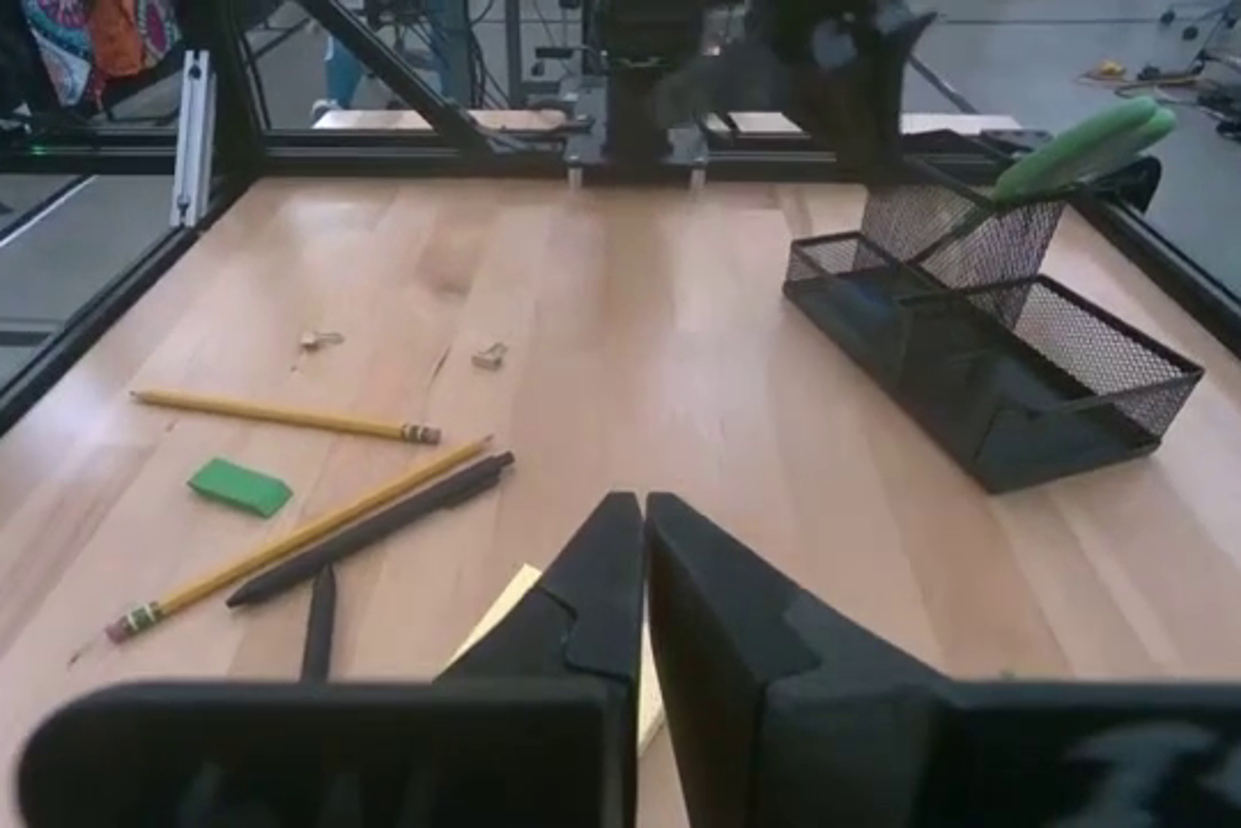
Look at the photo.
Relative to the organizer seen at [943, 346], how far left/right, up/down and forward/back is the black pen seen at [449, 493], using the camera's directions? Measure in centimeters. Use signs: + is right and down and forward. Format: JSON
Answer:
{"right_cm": -27.0, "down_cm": 7.6, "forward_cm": -6.5}
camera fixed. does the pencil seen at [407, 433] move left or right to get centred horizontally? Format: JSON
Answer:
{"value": "right"}
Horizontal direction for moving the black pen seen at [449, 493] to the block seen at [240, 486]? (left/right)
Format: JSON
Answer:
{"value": "left"}
